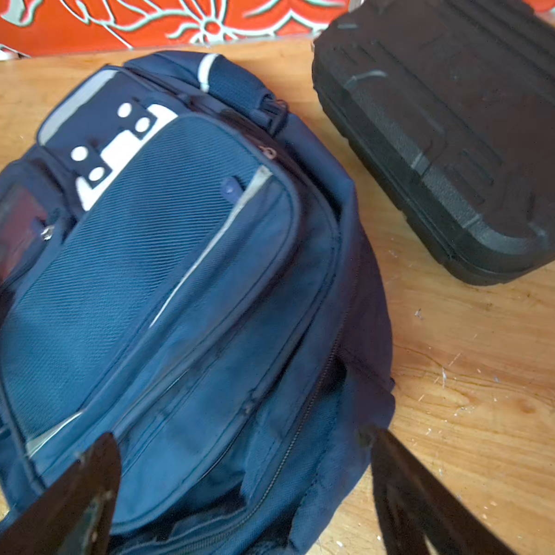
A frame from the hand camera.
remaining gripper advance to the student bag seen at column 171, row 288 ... 4.2 in
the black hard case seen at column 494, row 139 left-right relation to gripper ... right
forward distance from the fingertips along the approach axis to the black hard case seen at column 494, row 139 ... 5.8 in
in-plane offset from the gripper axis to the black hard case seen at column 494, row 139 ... 6.4 in to the right, 2.6 in up
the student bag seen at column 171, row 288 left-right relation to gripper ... left
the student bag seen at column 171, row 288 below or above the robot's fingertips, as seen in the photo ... above
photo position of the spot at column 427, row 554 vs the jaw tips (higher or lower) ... lower
